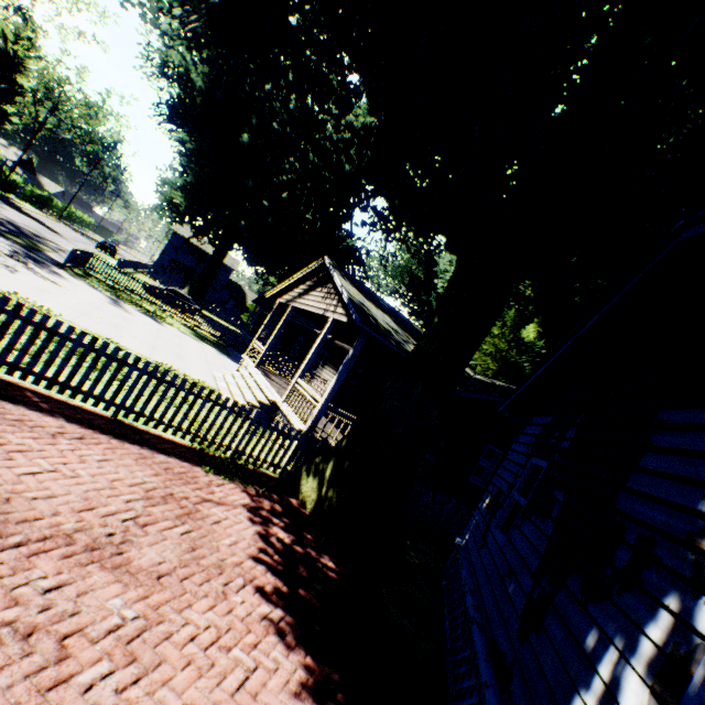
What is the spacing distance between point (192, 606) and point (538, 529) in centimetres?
448

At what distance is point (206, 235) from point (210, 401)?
45720mm

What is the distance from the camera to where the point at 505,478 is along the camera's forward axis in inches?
307

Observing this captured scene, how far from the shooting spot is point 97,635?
10.2 ft

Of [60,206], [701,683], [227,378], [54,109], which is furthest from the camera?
[60,206]

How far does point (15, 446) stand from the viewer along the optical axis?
4695 millimetres

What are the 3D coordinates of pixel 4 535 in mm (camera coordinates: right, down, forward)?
(-3430, 1810, 3479)

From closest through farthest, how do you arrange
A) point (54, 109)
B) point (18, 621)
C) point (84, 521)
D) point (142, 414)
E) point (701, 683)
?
point (701, 683)
point (18, 621)
point (84, 521)
point (142, 414)
point (54, 109)

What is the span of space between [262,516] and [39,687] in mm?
4113

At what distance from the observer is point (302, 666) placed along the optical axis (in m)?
3.99

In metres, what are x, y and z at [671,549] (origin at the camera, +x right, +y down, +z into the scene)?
(2.37, 1.46, 2.62)

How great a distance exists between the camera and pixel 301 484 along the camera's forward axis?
827cm

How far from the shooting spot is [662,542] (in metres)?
2.73

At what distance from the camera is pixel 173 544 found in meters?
4.64

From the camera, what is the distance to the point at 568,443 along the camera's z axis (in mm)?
5512

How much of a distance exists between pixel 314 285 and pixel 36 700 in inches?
559

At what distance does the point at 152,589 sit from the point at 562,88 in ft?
27.7

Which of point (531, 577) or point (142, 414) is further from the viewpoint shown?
point (142, 414)

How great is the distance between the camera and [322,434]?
11.3m

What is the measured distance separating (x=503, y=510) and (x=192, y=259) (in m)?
59.6

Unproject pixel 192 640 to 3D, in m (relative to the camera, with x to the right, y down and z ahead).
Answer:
(-1.62, 2.90, 3.55)

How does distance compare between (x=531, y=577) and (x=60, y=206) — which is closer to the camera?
(x=531, y=577)

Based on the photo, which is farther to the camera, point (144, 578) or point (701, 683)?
point (144, 578)
